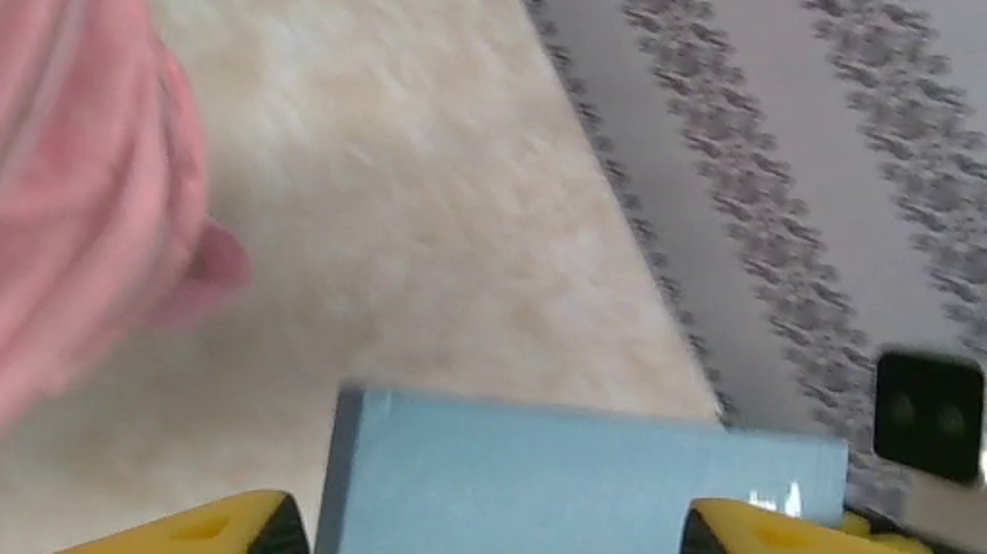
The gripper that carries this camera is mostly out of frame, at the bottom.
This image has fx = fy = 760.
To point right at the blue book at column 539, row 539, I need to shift 0.9cm right and 6.8cm down.
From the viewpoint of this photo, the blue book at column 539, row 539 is 17.8cm away.
